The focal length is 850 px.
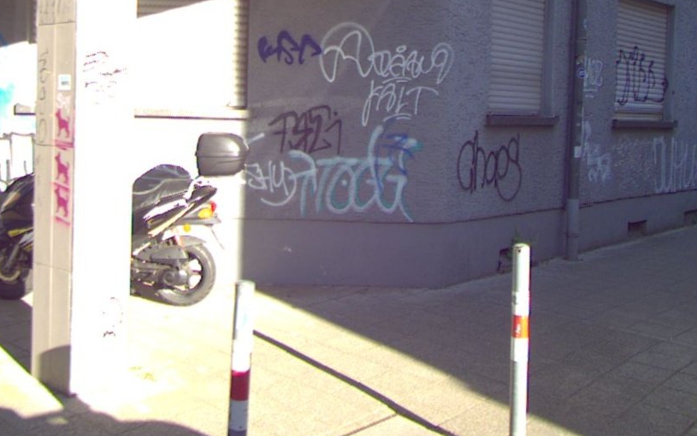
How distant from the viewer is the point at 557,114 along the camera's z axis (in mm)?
8210

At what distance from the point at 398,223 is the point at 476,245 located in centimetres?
84

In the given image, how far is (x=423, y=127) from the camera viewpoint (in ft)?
22.7

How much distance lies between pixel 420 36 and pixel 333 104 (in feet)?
2.89

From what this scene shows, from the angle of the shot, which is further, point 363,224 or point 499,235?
point 499,235

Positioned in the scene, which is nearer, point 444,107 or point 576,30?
point 444,107

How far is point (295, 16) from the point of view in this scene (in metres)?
6.66

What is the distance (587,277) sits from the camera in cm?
765

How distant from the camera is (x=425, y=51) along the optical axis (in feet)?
22.4

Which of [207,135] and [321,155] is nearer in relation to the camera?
[207,135]

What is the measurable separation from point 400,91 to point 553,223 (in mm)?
2564

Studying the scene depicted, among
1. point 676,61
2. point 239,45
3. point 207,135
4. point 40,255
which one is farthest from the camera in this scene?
point 676,61

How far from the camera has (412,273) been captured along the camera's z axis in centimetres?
705

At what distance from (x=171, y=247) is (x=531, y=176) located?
372cm

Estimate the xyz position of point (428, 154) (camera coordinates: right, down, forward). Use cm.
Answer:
(63, -49, 694)

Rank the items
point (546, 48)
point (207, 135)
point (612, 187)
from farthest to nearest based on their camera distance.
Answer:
point (612, 187)
point (546, 48)
point (207, 135)

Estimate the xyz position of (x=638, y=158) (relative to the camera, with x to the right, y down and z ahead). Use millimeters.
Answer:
(3267, -662, 10070)

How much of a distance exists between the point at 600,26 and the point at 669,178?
8.99ft

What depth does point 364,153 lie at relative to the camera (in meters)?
6.89

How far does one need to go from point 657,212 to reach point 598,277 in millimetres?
3369

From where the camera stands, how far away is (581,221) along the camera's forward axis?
358 inches

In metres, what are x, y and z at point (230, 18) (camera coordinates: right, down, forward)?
(-0.95, -1.55, 6.72)

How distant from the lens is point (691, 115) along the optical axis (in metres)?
11.3
